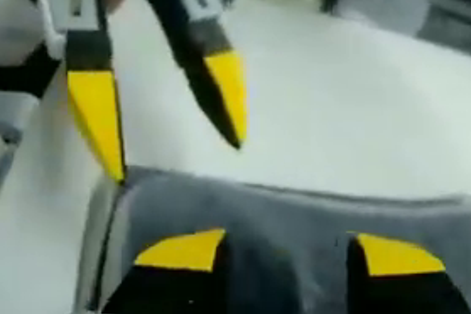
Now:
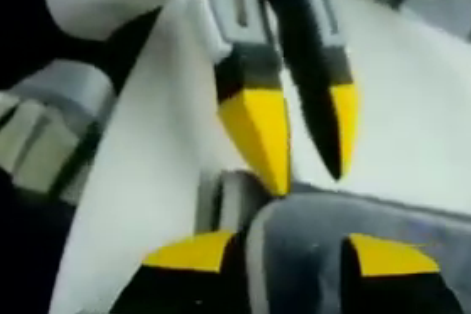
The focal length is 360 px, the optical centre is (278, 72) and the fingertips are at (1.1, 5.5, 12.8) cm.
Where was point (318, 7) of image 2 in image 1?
out of view
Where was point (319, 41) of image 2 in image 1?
[186, 16]
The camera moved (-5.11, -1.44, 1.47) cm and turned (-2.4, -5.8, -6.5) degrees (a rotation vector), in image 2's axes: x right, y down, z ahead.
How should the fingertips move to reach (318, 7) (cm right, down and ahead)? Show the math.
Same point in image 1: out of view, so can't triangulate
Depth by eye ≈ 19.8 cm
Right of the camera = (x - centre x) · depth / focal length = (318 - 278) · 19.8 / 360 = 2.2 cm
Down from the camera = (y - centre y) · depth / focal length = (7 - 72) · 19.8 / 360 = -3.6 cm
From the fingertips = (right, down, depth) - fingertips = (2.2, -3.6, 19.8) - (1.1, 5.5, 12.8) = (1.1, -9.1, 7.0) cm
Is that point where the fingertips would close? no
